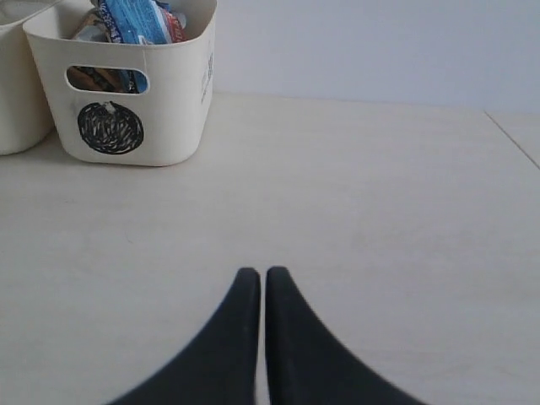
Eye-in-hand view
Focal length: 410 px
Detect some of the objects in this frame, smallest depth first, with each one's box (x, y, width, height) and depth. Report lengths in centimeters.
white plastic basket: [24, 0, 193, 166], 44.0 cm
blue snack bag: [96, 0, 90, 93], 49.1 cm
brown snack bag: [68, 9, 56, 84], 49.6 cm

